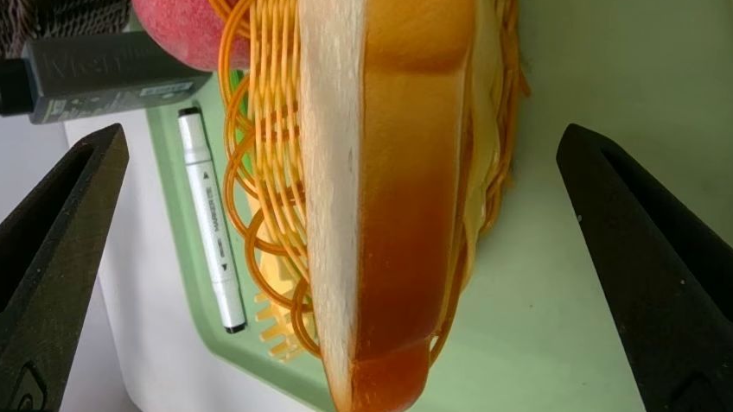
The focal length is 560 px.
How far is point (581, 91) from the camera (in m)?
0.15
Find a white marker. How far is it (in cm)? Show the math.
Location: (192, 130)
Endpoints: (187, 108), (236, 332)
Apparent span = sqrt((236 - 187)^2 + (332 - 108)^2) = 229 px
Physical span ≈ 15.0 cm
Depth = focal length * physical span / apparent span = 560 * 15.0 / 229 = 36.7 cm
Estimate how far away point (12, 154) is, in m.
0.78
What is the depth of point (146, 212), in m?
0.53
